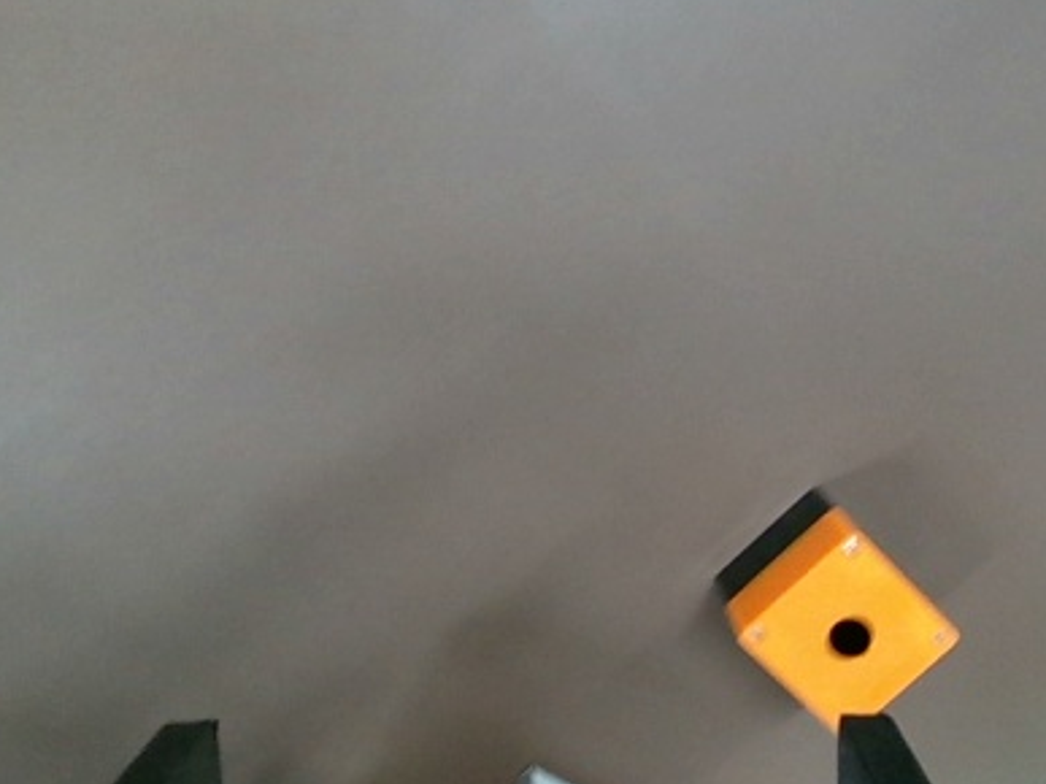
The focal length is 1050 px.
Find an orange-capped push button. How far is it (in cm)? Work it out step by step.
Pixel: (823, 609)
Endpoints: (757, 541), (902, 691)
Apparent span = sqrt((902 - 757)^2 + (691 - 541)^2) = 209 px
Actual span ≈ 9.6 cm
Depth = focal length * actual span / apparent span = 1050 * 9.6 / 209 = 48.2 cm
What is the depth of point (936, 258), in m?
0.504
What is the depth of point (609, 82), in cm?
47.4
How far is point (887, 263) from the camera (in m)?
0.503
